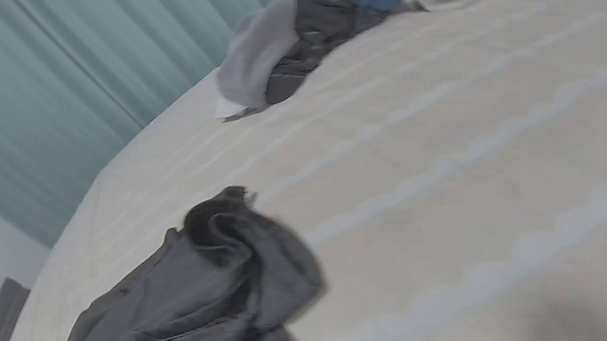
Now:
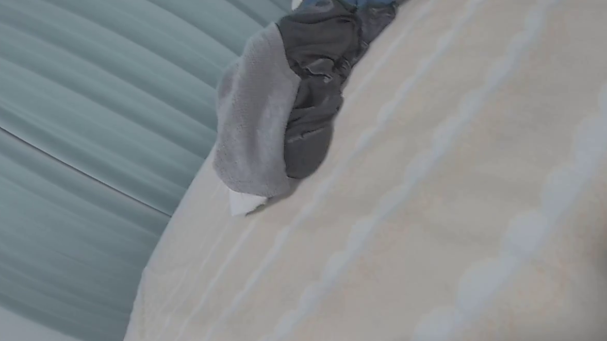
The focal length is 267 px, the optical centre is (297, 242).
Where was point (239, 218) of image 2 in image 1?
[218, 121]
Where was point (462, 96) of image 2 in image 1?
[379, 76]
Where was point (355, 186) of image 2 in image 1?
[301, 109]
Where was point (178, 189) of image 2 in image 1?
[160, 104]
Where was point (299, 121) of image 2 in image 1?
[285, 66]
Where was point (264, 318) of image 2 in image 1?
[218, 174]
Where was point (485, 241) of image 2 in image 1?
[348, 134]
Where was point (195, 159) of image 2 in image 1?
[185, 81]
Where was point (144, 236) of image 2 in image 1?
[113, 140]
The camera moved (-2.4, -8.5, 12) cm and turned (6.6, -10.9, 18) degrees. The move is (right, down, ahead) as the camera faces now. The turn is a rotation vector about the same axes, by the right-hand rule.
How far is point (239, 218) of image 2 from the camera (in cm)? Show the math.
In image 1: (218, 121)
Lens distortion: too large to triangulate
Depth by eye ~ 37.7 cm
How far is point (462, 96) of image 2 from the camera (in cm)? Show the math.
In image 1: (379, 76)
Lens distortion: too large to triangulate
Depth by eye ~ 14.3 cm
